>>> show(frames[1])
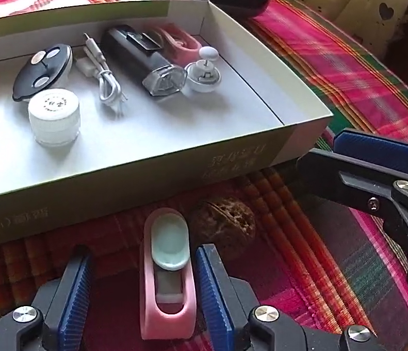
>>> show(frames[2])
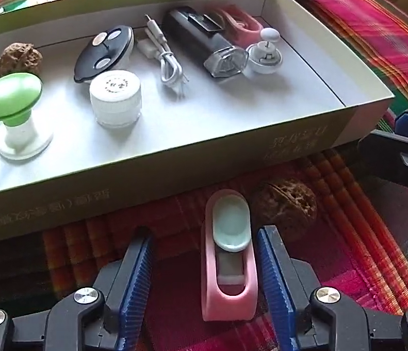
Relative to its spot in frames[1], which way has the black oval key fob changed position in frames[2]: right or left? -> right
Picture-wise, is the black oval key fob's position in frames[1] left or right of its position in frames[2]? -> left
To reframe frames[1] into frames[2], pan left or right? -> left
